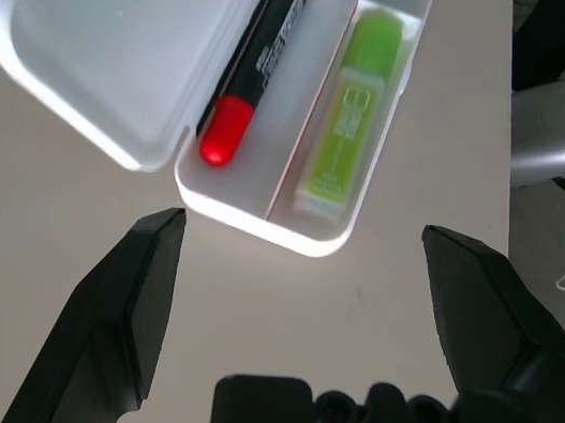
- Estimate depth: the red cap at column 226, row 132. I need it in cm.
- That's 19.8 cm.
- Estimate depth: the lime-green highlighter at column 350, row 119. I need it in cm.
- That's 20.5 cm.
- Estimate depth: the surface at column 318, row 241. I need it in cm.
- That's 18.7 cm.
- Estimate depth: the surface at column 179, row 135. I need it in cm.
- That's 19.2 cm.
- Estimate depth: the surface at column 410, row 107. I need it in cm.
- That's 22.4 cm.
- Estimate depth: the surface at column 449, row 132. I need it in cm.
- That's 22.0 cm.
